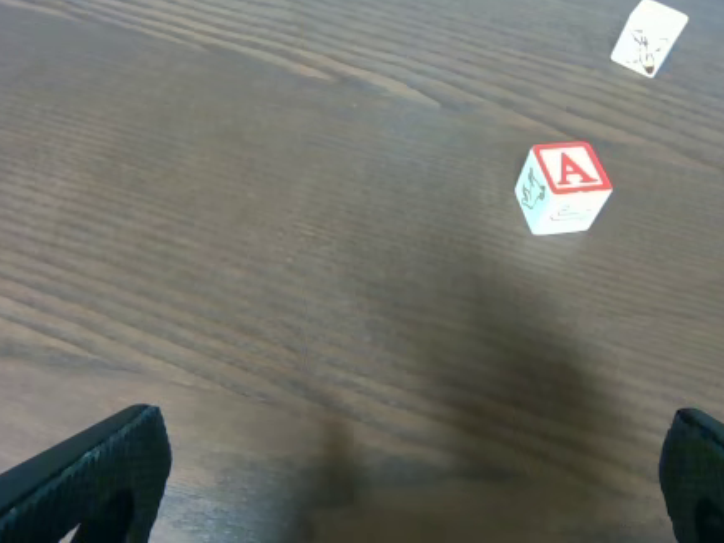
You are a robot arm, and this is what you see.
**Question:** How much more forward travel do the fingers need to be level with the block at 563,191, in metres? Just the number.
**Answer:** 0.146

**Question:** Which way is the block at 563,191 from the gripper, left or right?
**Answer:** right

